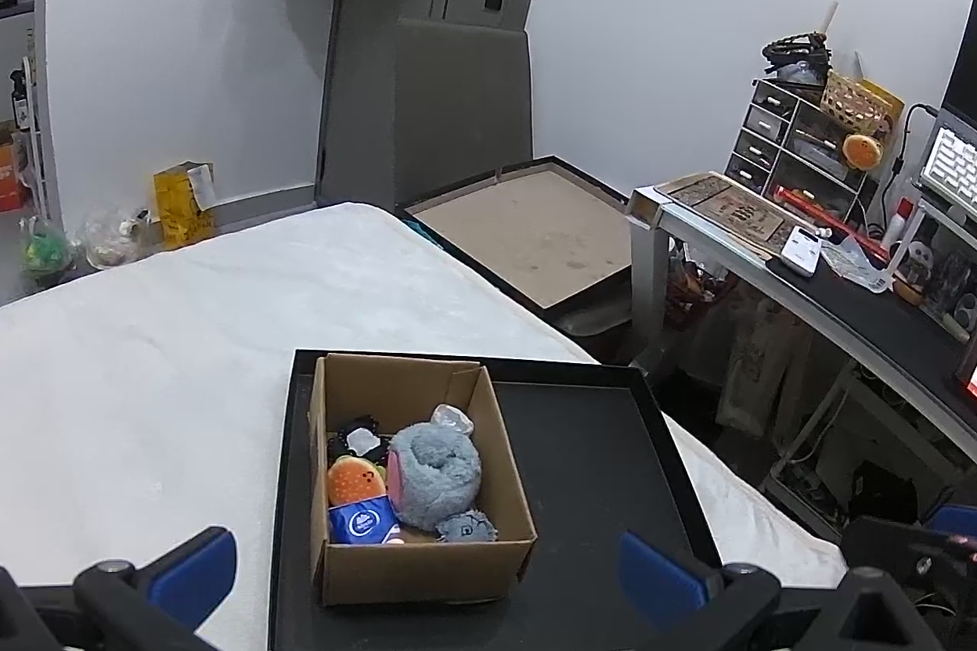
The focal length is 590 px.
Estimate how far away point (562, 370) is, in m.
0.671
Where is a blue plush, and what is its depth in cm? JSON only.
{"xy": [434, 462], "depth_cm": 48.7}
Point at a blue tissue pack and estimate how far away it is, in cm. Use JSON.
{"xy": [368, 522], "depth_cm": 45.7}
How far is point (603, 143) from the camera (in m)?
1.100
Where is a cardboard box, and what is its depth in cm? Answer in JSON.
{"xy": [398, 391], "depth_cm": 55.1}
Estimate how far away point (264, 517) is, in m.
0.503
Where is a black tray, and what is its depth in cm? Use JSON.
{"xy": [599, 462], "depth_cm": 60.7}
